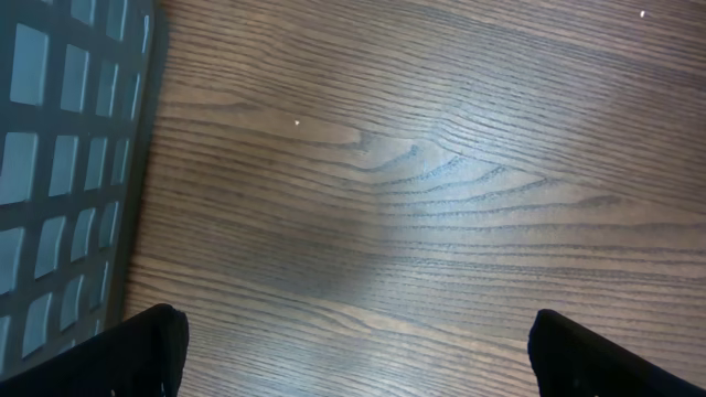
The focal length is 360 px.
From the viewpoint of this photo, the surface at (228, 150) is 24.7 centimetres away.
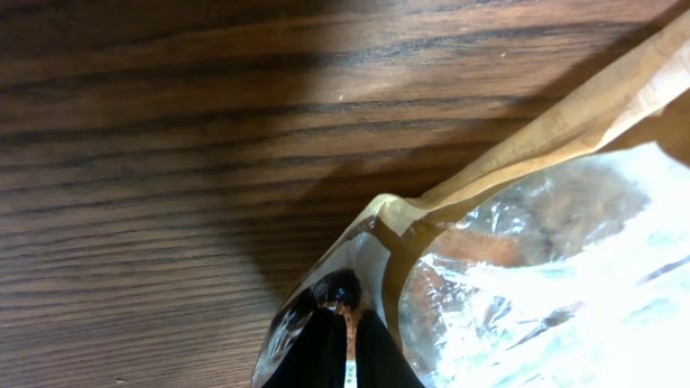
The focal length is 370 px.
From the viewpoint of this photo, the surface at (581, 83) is 7.8 centimetres away.
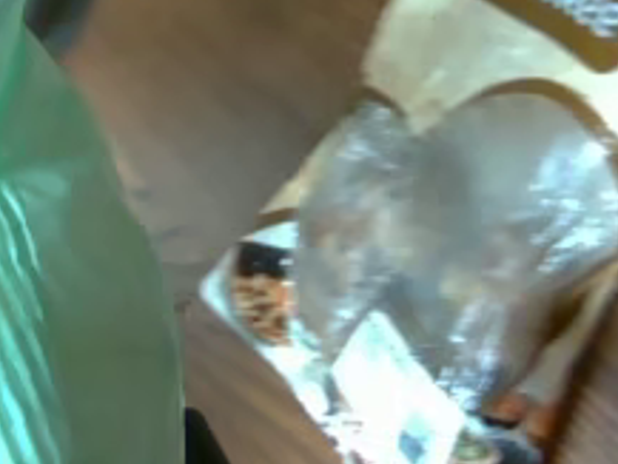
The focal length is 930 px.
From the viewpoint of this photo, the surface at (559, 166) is 27.2 centimetres away.
